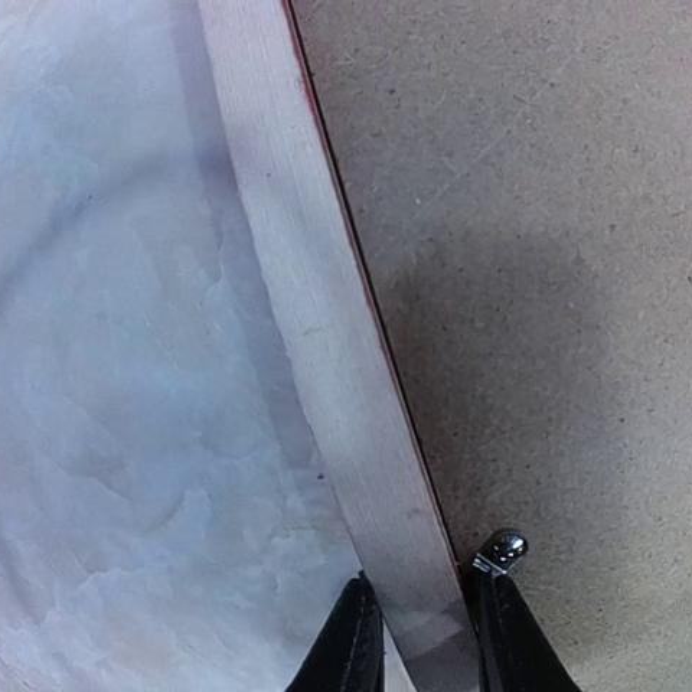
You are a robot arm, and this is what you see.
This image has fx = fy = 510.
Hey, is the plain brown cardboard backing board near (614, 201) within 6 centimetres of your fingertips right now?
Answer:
No.
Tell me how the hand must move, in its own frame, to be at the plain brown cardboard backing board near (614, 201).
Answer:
Right: 3.4 centimetres, up: 7.3 centimetres and forward: 2.5 centimetres.
